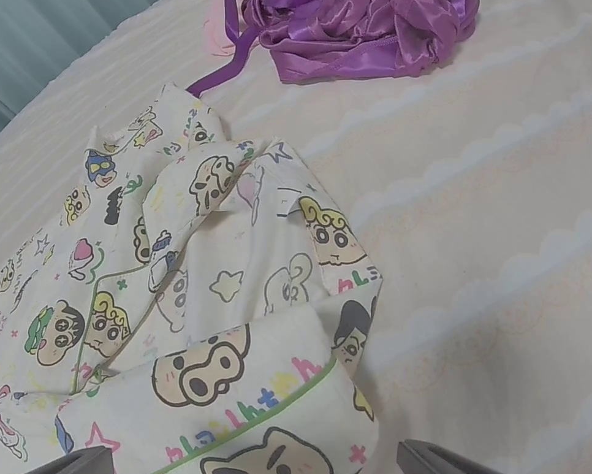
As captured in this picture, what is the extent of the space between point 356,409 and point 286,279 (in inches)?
3.24

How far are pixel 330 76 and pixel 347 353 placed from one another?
0.245 metres

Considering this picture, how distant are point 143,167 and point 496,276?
26.6 centimetres

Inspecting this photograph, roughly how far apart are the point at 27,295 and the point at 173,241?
212 millimetres

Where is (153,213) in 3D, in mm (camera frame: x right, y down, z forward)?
(-111, -21, 236)

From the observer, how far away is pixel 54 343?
0.648ft

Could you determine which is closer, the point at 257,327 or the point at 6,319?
the point at 257,327

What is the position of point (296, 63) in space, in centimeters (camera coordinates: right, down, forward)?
(0.4, -17.0, 29.9)

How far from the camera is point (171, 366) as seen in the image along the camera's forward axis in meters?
0.119

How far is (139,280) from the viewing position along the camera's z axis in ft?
0.699

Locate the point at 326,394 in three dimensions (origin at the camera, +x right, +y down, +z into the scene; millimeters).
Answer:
(13, 57, 108)

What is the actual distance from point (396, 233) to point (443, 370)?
7.8cm

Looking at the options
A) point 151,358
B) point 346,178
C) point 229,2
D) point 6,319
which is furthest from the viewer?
point 229,2

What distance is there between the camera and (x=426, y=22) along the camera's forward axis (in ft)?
0.755

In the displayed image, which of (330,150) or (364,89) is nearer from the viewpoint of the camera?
(330,150)

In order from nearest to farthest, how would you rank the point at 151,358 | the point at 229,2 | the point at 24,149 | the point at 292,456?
the point at 292,456
the point at 151,358
the point at 229,2
the point at 24,149

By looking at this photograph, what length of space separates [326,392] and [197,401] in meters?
0.053

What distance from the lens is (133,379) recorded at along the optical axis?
12.4cm

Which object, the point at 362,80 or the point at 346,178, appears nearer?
the point at 346,178

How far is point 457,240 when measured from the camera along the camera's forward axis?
0.168 m

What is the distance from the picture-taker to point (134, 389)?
0.121m

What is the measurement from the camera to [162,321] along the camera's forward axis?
196 mm

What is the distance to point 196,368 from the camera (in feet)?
0.382
